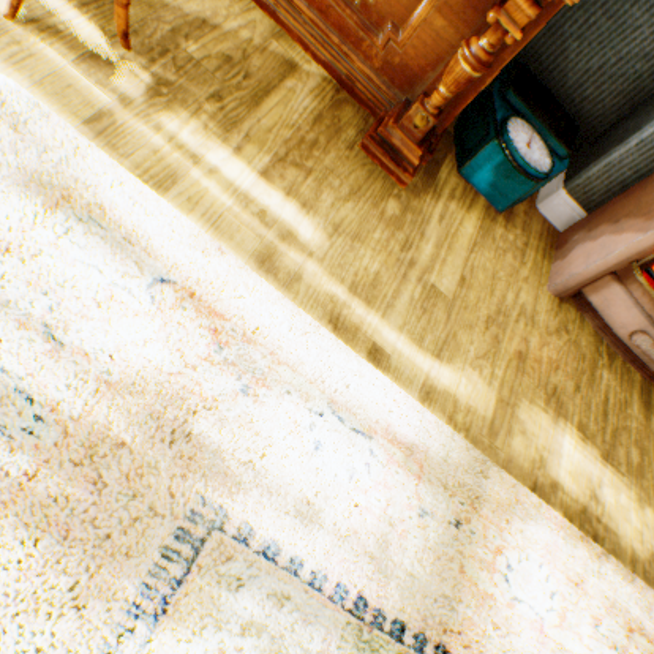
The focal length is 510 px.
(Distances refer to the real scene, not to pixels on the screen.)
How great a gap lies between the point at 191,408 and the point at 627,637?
1894 millimetres

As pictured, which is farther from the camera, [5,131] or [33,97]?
[33,97]

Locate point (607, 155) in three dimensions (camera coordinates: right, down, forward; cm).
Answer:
(140, -84, 265)

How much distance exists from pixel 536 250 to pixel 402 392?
1.44 m

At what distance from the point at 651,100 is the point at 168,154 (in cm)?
237

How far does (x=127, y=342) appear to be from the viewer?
1330mm

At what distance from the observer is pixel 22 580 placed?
98 cm

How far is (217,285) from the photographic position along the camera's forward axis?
1.54m

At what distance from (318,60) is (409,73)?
1.33ft

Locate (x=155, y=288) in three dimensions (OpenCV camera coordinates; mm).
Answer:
(-477, -99, 1426)

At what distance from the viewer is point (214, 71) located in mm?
1993

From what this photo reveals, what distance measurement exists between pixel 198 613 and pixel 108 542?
27 cm

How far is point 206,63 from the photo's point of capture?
199 cm

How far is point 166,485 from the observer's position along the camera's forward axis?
121cm

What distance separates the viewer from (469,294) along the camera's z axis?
228 cm

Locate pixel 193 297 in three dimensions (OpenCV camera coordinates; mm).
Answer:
(-386, -76, 1481)

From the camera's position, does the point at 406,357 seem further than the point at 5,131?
Yes

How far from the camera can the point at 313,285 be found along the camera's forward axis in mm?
1808

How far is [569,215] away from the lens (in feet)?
9.50

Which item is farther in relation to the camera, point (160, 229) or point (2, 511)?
point (160, 229)

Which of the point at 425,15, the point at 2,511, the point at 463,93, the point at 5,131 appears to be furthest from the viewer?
the point at 463,93

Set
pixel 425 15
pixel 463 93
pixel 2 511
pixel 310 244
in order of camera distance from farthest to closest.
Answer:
pixel 463 93, pixel 425 15, pixel 310 244, pixel 2 511

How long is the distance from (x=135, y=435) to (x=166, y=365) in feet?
0.66
